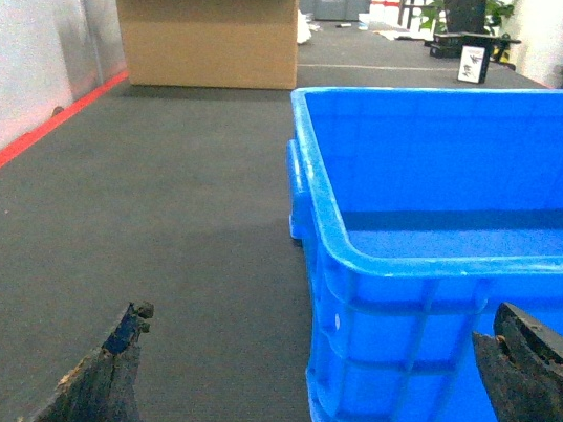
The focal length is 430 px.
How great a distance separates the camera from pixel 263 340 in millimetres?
373

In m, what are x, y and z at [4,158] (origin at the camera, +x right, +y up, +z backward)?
(-0.492, 0.093, -0.752)

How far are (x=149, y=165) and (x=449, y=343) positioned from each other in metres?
0.598

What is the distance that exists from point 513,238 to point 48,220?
23.11 inches

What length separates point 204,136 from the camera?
32.95 inches

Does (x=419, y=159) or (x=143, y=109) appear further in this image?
(x=143, y=109)

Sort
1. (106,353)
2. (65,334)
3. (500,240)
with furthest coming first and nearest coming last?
1. (500,240)
2. (65,334)
3. (106,353)

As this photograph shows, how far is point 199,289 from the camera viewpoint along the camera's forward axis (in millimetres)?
433

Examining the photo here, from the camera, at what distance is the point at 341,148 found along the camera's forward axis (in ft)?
1.656

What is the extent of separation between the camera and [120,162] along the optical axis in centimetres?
72.5

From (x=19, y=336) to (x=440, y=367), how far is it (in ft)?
1.167

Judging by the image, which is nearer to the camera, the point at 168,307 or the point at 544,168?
the point at 168,307

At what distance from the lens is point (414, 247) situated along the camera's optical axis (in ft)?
1.606

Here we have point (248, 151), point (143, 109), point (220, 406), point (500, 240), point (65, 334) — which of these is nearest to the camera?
point (220, 406)

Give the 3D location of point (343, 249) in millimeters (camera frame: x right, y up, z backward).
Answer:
(31, -20, -212)

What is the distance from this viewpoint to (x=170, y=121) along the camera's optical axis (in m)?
0.909

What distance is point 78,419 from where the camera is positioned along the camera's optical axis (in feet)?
0.234

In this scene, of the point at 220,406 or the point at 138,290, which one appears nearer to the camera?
the point at 220,406

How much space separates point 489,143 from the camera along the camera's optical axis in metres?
0.509

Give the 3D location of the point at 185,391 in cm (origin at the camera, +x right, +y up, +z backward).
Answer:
(-7.6, -14.2, -32.8)

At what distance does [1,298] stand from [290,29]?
0.888 metres

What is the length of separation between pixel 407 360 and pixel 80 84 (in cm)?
108.9

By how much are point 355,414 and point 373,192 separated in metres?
0.319
